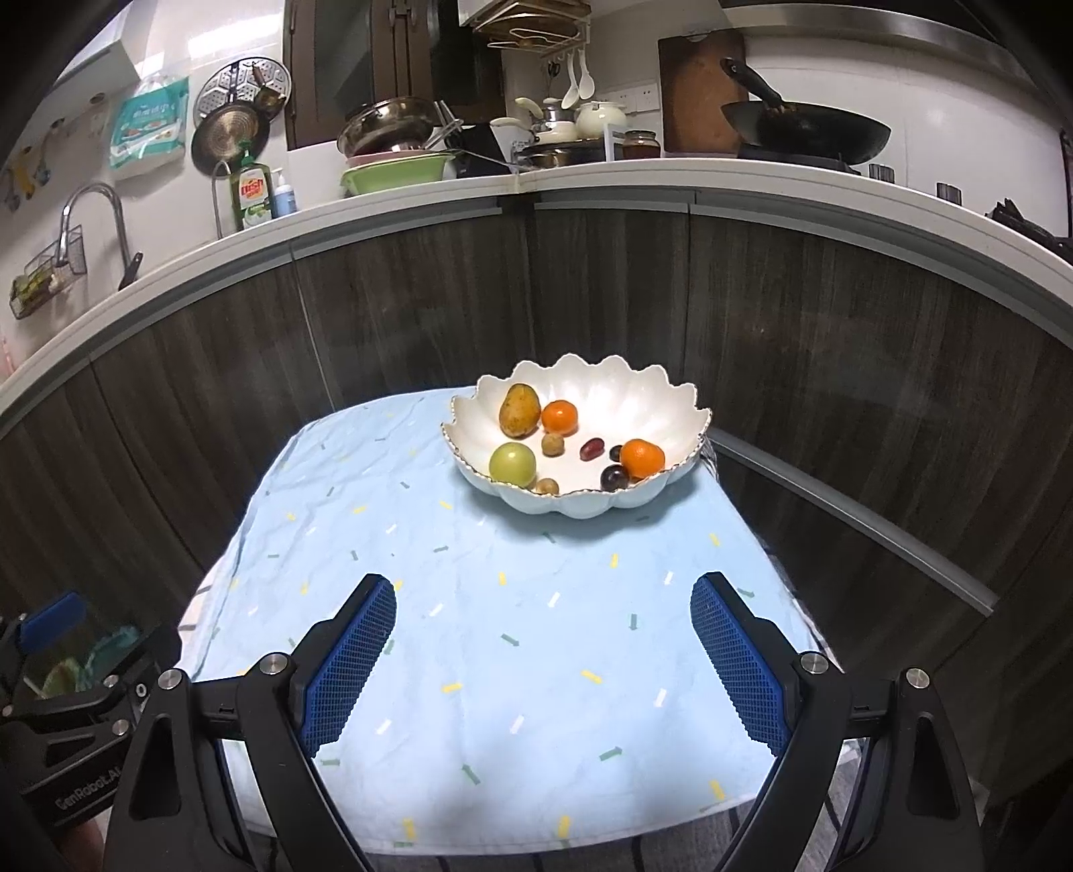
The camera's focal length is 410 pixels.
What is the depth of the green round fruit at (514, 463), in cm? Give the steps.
Actual size ≈ 4.6 cm
Opposite edges: (491, 458), (536, 469)
Apparent size = sqrt((536 - 491)^2 + (469 - 458)^2) = 46 px
Distance = focal length * actual size / apparent size = 410 * 4.6 / 46 = 41.0 cm
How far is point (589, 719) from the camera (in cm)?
23.1
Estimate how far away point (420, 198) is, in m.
0.57
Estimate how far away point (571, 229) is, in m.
0.64
